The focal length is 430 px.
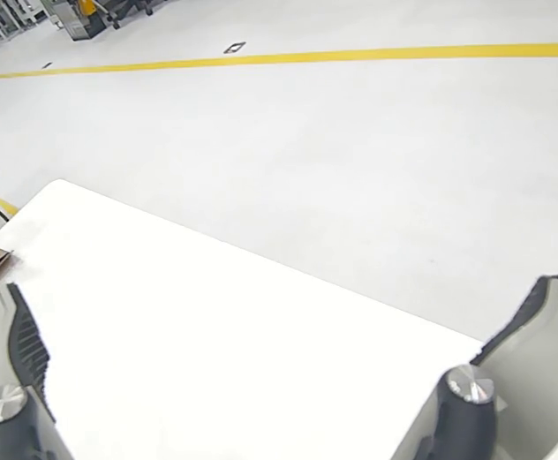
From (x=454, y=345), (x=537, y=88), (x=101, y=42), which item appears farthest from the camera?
(x=101, y=42)

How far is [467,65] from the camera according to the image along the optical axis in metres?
1.71

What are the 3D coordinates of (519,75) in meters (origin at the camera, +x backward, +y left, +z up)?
(-1.557, -0.886, 0.575)

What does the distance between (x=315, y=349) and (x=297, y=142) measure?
1.43 m

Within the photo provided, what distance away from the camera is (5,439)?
69 millimetres

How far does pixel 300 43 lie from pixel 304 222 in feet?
4.62

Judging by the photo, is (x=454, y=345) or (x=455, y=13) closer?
(x=454, y=345)

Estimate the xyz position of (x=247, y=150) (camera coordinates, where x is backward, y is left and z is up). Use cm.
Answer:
(-181.1, 13.4, 35.2)

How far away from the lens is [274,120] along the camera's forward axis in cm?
190.0

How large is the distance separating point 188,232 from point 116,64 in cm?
308.1

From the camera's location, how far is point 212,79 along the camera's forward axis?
2.42 m

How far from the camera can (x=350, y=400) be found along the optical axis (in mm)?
331

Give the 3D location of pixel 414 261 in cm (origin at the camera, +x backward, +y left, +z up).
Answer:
(-115.6, -37.1, -7.9)

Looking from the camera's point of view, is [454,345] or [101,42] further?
[101,42]

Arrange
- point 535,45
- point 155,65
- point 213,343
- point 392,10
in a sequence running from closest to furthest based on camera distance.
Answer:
point 213,343
point 535,45
point 392,10
point 155,65

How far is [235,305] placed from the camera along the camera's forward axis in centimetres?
43.7

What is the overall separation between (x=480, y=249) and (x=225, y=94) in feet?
5.22

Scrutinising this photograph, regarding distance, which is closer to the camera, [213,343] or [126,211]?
[213,343]

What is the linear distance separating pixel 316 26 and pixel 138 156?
1.29 meters

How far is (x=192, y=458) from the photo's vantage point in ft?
1.12

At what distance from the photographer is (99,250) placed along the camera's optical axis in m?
0.58

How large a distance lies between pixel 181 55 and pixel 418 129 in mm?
1921

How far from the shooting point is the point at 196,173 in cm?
181.1
